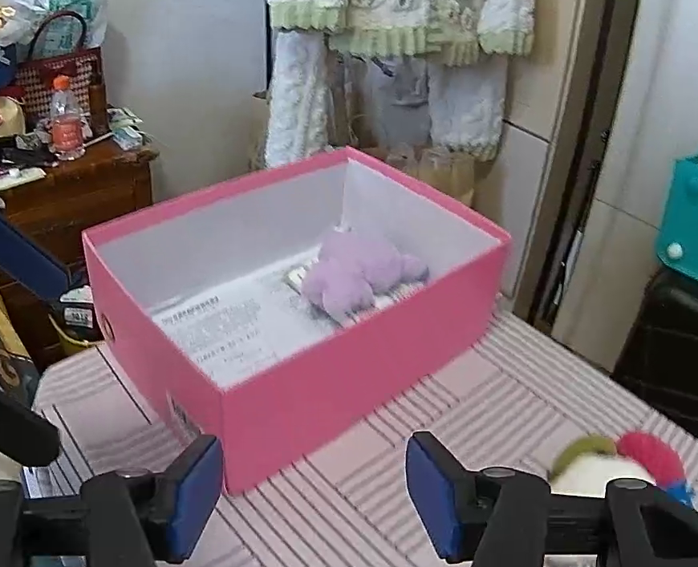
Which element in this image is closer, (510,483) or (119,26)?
(510,483)

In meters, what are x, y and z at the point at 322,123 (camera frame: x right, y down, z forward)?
(-0.050, -0.314, 1.144)

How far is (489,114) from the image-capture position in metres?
1.333

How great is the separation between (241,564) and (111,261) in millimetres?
258

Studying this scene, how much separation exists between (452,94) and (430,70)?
3.02 inches

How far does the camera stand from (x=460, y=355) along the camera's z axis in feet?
1.703

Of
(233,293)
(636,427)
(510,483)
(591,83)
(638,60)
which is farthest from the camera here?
(638,60)

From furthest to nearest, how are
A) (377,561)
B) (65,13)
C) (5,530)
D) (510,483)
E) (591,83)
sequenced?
(65,13) > (591,83) > (377,561) > (510,483) > (5,530)

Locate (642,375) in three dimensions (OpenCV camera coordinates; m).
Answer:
(0.526, 0.158, 0.972)

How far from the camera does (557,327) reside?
4.464ft

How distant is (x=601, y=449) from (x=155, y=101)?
1440 millimetres

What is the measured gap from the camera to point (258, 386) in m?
0.334

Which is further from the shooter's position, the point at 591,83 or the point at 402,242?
the point at 591,83

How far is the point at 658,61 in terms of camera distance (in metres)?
0.956

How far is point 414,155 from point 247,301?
0.913m

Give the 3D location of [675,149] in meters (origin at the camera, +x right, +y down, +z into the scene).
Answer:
(0.623, -0.260, 0.999)

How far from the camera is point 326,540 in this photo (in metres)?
0.361

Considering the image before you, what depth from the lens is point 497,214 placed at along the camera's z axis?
4.909 ft

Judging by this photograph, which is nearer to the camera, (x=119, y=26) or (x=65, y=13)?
(x=65, y=13)

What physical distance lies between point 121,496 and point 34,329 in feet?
4.050

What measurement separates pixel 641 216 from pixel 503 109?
0.437 metres

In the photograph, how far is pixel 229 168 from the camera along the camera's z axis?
1.749m

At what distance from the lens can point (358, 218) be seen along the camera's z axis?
611 millimetres
